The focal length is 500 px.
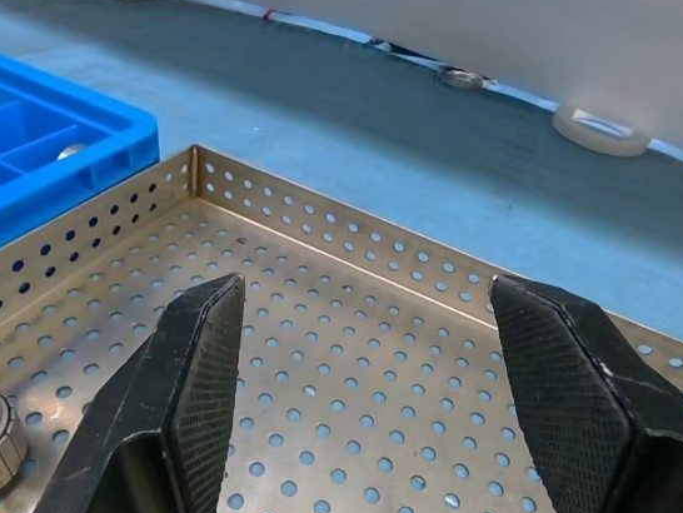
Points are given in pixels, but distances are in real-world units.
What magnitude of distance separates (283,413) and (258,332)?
4.8 centimetres

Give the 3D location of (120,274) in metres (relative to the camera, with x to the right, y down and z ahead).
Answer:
(-0.118, 0.010, 0.259)

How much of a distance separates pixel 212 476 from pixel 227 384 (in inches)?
0.63

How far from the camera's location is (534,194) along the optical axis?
413 millimetres

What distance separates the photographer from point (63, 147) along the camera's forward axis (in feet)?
0.971

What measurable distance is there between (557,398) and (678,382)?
0.766 ft

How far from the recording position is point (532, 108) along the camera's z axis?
566 millimetres

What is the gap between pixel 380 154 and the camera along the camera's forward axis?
1.381 feet

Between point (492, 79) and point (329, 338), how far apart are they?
44.6 centimetres

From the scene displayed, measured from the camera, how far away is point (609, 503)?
0.066 meters

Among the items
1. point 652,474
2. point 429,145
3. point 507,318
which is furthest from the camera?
point 429,145

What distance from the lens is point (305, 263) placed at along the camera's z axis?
0.974ft

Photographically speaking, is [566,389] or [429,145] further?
[429,145]

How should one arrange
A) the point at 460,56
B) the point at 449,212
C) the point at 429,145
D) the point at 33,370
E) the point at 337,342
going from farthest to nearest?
the point at 460,56 > the point at 429,145 > the point at 449,212 > the point at 337,342 > the point at 33,370

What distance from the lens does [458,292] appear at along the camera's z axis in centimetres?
28.5

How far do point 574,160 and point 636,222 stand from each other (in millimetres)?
98

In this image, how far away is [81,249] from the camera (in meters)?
0.250

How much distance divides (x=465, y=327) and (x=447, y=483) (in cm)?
9.5

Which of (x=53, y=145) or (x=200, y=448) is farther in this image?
(x=53, y=145)

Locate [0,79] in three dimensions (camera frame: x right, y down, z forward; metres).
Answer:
(-0.230, -0.120, 0.317)

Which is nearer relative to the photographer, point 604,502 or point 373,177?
point 604,502

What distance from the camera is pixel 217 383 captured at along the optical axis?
7.9 cm

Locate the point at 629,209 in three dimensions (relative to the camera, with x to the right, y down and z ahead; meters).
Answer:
(0.239, -0.039, 0.420)
